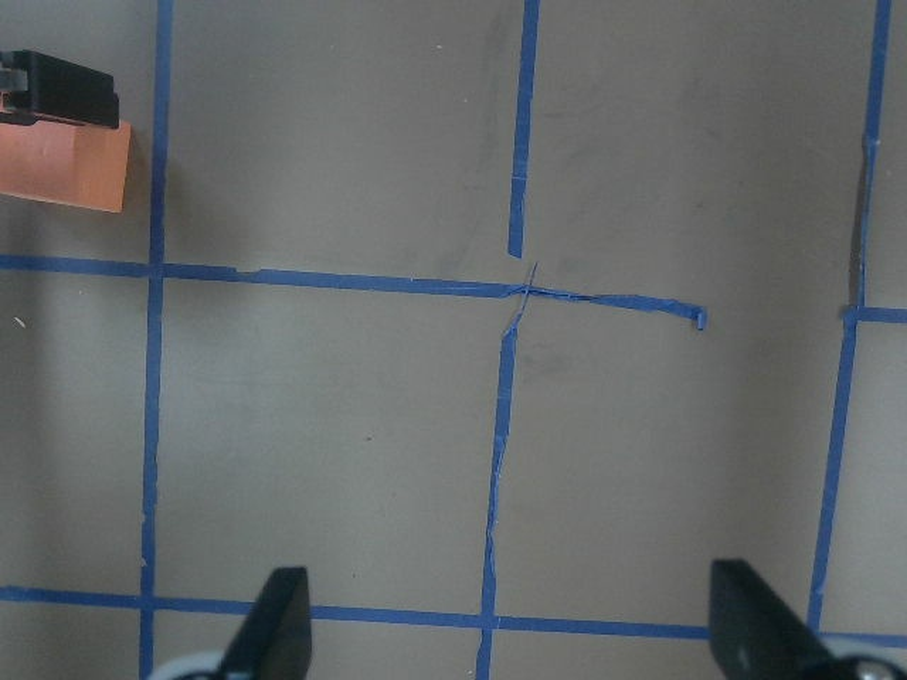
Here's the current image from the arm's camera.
The orange block is located 369 mm from the end effector's fingertips.
